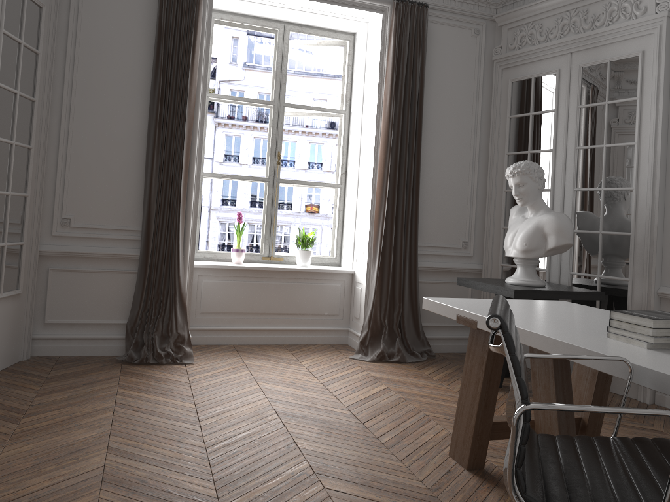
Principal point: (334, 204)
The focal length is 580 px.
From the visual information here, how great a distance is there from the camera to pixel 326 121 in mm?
8585

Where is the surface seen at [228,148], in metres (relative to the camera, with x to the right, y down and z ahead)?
(-1.52, -0.80, 8.24)

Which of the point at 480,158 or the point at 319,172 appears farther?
the point at 319,172

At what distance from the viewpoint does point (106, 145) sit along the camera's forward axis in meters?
4.43

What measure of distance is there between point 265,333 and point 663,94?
144 inches

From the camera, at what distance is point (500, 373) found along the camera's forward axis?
8.68 ft

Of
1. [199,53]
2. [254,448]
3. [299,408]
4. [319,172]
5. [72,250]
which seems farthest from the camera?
[319,172]

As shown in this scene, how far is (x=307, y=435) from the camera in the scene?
9.88ft

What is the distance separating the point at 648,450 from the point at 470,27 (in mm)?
4510

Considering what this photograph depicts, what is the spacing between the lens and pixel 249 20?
5.45m

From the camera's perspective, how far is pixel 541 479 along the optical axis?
1427 millimetres

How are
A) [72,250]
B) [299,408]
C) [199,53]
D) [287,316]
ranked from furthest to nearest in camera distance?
1. [287,316]
2. [199,53]
3. [72,250]
4. [299,408]

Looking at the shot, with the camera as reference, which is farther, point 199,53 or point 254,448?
point 199,53

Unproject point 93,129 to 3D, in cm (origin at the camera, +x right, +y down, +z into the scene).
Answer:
(-184, -57, 441)

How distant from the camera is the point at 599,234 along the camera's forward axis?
4.41m

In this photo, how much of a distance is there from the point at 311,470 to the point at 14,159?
279 cm

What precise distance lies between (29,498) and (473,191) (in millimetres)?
4234

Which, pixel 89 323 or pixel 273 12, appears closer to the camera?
pixel 89 323

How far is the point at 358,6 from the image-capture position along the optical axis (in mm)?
5085

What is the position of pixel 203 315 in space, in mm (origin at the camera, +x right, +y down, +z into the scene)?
(-1137, 960, 4986)

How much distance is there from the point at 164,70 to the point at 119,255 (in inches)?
57.9

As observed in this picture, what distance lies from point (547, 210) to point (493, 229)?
1.10 meters

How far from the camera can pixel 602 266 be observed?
14.4 ft
